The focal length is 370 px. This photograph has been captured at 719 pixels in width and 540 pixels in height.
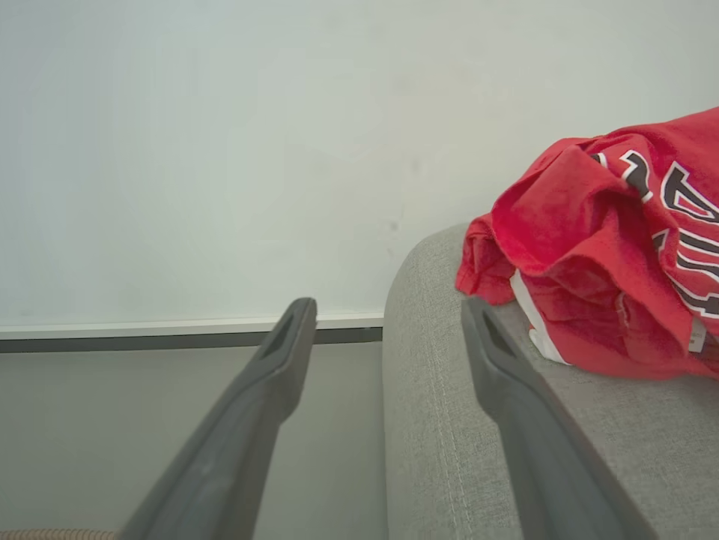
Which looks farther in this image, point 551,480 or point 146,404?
point 146,404

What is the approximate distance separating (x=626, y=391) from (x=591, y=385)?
0.065 feet

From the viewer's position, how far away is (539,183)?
21.2 centimetres

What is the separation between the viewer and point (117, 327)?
71.7cm

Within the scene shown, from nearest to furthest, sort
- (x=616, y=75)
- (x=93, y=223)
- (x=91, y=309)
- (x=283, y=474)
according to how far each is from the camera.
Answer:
(x=616, y=75) → (x=283, y=474) → (x=93, y=223) → (x=91, y=309)

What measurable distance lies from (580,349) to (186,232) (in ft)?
1.89

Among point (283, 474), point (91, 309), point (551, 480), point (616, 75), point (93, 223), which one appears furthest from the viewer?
point (91, 309)

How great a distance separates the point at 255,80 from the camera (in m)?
0.47

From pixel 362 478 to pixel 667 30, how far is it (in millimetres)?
706

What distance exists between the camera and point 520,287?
0.844 feet

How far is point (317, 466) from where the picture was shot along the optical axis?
534 millimetres

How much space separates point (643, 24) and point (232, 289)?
2.275 feet

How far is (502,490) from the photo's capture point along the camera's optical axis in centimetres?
17.8

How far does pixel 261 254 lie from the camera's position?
0.61 m

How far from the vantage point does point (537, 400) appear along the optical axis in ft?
0.22

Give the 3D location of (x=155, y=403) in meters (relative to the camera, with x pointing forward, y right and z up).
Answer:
(0.656, -0.359, -0.235)

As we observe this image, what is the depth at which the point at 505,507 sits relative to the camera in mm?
171

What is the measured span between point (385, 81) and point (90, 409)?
2.367 ft

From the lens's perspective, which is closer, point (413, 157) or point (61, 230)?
point (413, 157)

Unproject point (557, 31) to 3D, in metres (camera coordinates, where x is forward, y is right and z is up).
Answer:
(0.415, 0.232, 0.282)

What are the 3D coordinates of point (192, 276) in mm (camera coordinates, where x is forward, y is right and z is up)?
(648, -281, -12)

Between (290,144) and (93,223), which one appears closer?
(290,144)

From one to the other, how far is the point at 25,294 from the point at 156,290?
0.25 m
